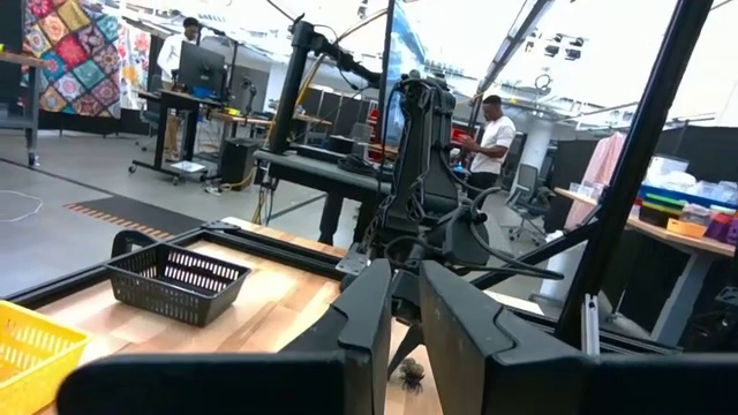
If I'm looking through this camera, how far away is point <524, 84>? 464.1 centimetres
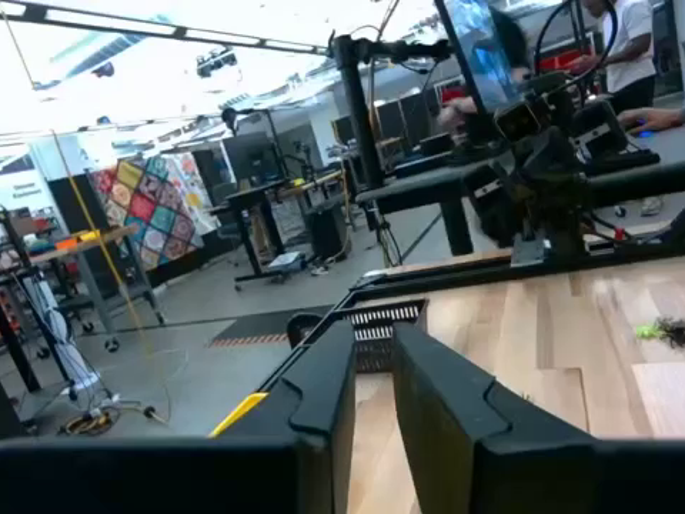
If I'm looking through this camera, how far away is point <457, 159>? 119.7 centimetres
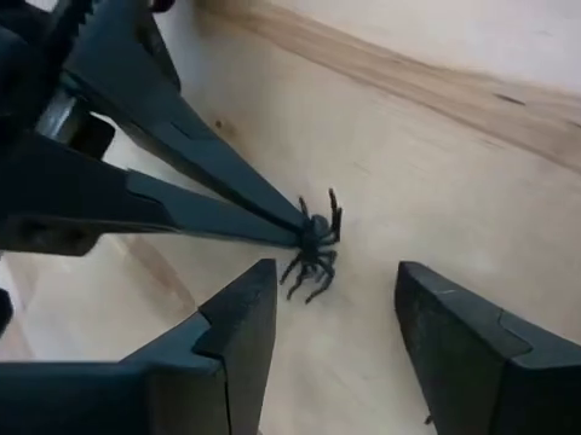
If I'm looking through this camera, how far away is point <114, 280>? 18.9 centimetres
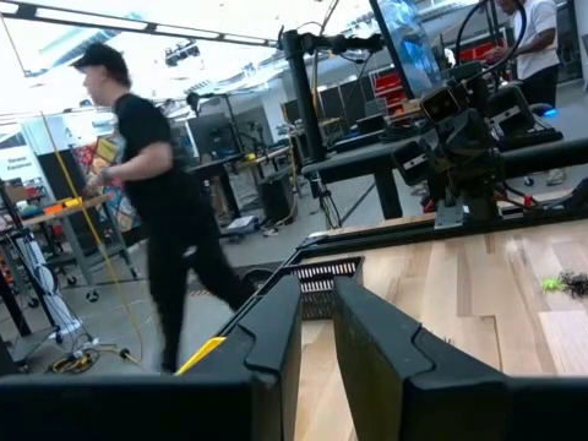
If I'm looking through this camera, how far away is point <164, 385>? 3.4 centimetres
